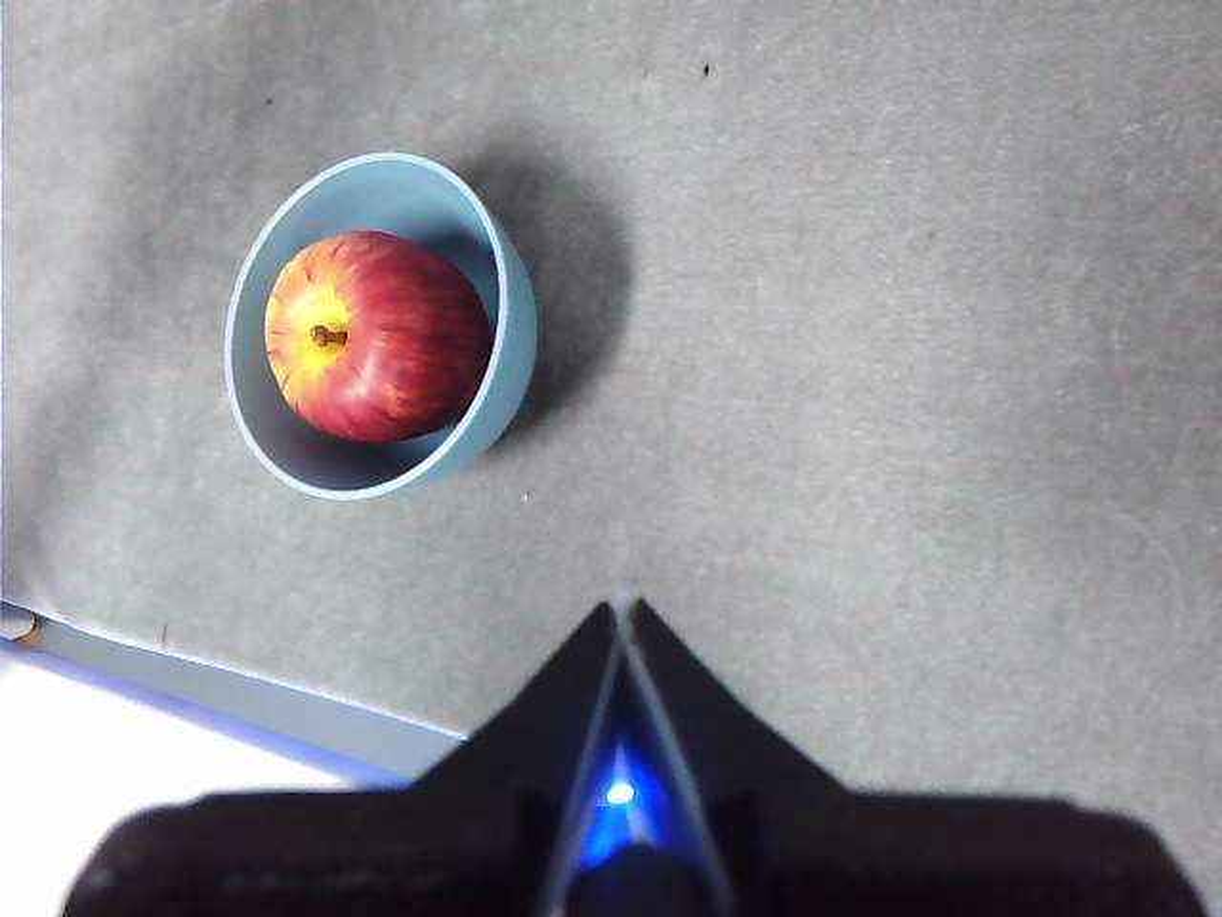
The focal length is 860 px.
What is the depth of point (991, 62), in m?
0.274
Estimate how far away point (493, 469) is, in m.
0.331
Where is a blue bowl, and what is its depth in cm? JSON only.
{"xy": [405, 195], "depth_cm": 31.2}
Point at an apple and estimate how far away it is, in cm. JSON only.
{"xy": [375, 325], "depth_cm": 27.7}
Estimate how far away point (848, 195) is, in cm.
28.8
